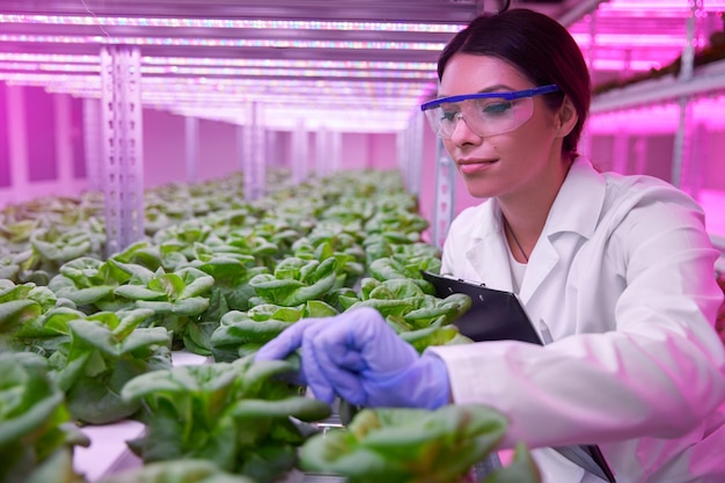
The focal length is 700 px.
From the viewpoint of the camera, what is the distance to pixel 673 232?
1637mm

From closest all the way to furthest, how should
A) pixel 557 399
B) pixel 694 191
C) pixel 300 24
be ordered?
1. pixel 557 399
2. pixel 300 24
3. pixel 694 191

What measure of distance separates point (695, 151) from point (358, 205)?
459 cm

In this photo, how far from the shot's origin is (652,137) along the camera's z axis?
54.9ft

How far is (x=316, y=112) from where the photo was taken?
9.11 meters

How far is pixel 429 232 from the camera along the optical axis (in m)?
5.09

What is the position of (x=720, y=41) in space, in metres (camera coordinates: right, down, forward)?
(2.61, -1.46, 5.13)

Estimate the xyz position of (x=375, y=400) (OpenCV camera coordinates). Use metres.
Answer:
(0.02, 0.28, 1.26)

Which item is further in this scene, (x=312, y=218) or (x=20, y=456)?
(x=312, y=218)

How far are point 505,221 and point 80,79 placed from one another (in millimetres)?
3133

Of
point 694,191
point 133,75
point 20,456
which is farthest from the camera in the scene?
point 694,191

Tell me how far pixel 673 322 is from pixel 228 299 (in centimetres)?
128

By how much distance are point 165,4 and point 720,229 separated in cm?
589

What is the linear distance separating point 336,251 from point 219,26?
0.96 meters

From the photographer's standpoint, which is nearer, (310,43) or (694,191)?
(310,43)

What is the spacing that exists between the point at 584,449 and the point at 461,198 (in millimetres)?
1847

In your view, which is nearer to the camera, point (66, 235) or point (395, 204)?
point (66, 235)

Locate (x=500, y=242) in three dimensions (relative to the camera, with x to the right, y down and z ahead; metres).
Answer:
(0.45, 0.00, 2.29)

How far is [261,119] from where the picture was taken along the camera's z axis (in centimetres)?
713

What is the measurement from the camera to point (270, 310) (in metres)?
1.75

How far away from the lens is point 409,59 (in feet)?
9.96

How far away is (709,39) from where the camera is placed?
5.68m

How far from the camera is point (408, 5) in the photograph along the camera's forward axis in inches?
83.9
